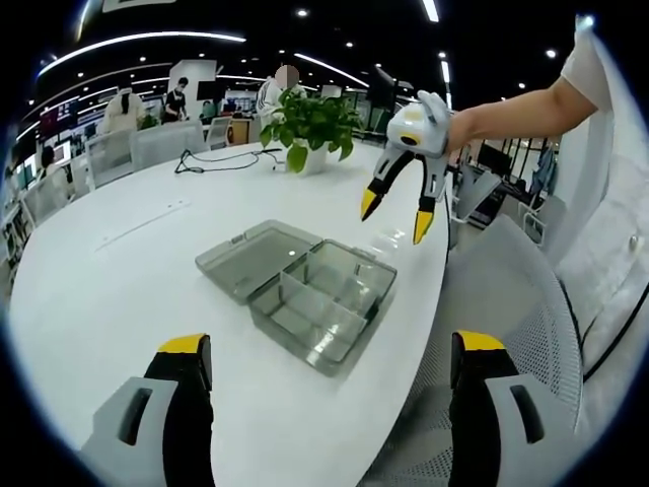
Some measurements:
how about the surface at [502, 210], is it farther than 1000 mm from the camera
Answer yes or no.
yes
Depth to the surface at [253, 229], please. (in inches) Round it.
It's about 13 in away.
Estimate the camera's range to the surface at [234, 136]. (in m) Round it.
That's 3.91 m.
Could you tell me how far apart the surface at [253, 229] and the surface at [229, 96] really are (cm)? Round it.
Just about 537 cm.
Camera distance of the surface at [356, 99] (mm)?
4453 mm.
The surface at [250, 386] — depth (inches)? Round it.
About 6 in from the camera.
